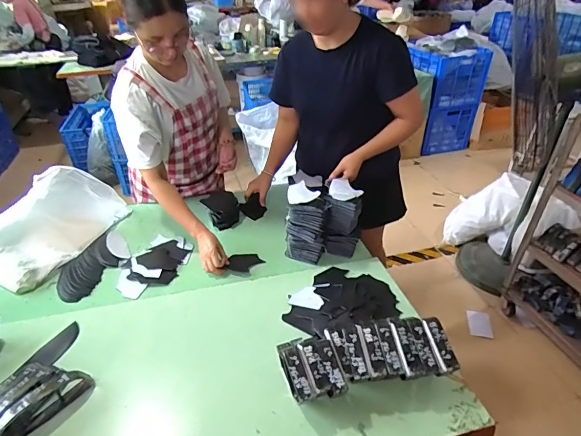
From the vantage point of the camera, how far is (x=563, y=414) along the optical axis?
156.1 cm

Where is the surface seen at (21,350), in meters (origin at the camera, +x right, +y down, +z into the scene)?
(-0.633, 0.310, 0.876)

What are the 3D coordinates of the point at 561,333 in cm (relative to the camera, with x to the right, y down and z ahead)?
(114.4, 48.9, 169.2)

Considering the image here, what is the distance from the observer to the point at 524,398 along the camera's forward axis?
5.354 feet

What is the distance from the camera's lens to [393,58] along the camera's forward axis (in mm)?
1161

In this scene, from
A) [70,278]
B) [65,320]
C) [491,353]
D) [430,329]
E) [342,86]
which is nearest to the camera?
[430,329]

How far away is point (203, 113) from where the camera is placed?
127.8 cm

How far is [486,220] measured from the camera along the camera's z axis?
7.254ft

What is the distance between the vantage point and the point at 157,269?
3.708ft

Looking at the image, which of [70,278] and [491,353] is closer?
[70,278]

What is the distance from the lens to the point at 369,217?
1.39 metres

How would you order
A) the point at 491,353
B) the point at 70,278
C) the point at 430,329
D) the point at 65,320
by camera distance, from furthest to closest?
the point at 491,353 > the point at 70,278 > the point at 65,320 > the point at 430,329

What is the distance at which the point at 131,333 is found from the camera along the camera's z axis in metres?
0.95

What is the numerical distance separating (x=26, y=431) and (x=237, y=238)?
0.76 metres

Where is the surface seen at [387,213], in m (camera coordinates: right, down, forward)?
(0.360, -0.018, 1.456)

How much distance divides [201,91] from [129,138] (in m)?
0.29

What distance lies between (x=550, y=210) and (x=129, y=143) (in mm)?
1931

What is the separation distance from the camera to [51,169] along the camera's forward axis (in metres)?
1.17

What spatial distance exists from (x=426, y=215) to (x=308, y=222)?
1.75 metres

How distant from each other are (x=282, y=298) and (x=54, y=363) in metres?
0.56

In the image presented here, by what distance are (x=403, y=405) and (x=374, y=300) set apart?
0.881ft

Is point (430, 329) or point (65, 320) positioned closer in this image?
point (430, 329)

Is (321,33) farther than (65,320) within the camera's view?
Yes
